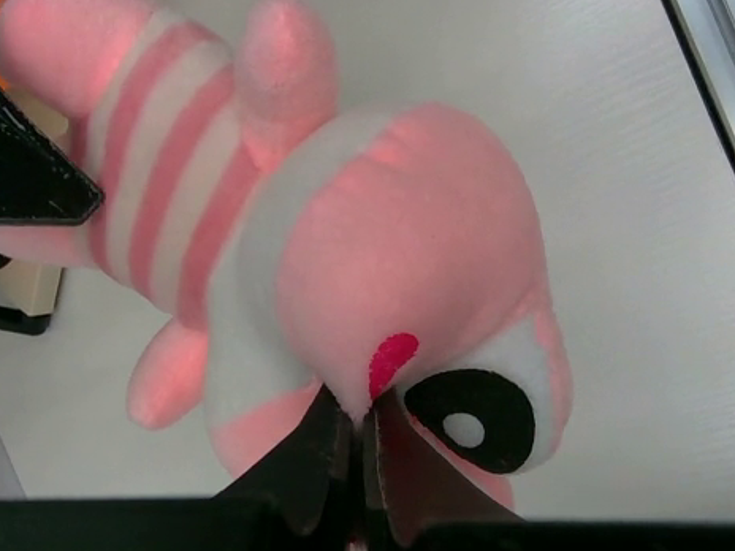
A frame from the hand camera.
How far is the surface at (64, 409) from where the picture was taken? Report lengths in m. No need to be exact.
It's about 0.58 m away.
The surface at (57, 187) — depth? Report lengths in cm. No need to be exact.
It's roughly 16 cm from the lens.
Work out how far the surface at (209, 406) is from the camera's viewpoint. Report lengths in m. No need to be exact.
Depth: 0.17 m.
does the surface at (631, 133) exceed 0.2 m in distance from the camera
Yes.
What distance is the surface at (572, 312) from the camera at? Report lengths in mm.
Maybe 358 mm.
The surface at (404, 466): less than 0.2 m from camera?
Yes.
